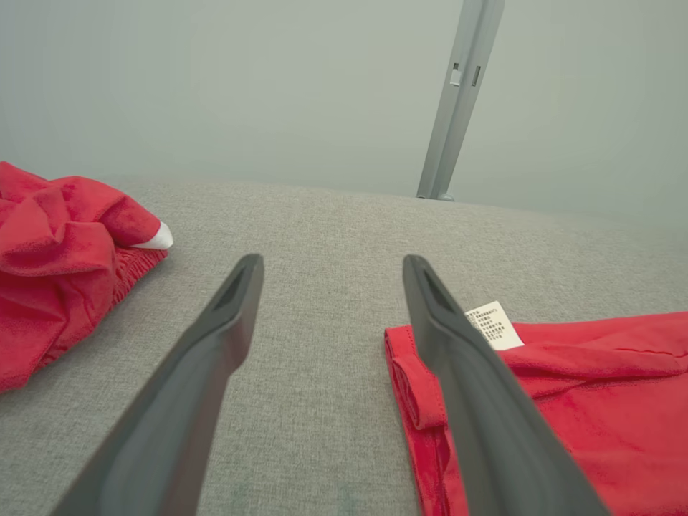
Q1. How far would I have to move to get from pixel (292, 478) to pixel (395, 29) in a straight line in cm? Digits only.
A1. 67.5

Q2. For this image, determine the depth of pixel (176, 442). I need it in cm. Digits only.
A2. 6.0

Q3. Say the depth of pixel (180, 397). I need it in cm. Digits only.
A3. 6.5

Q4. Pixel (104, 285) is how far from the camera in cm? Digits only.
A4. 18.8

Q5. What is the distance between the camera and pixel (398, 385) in cm? Digits only.
A5. 20.8

Q6. What's the range from the camera to pixel (292, 478) in cm? Digits only.
A6. 17.0

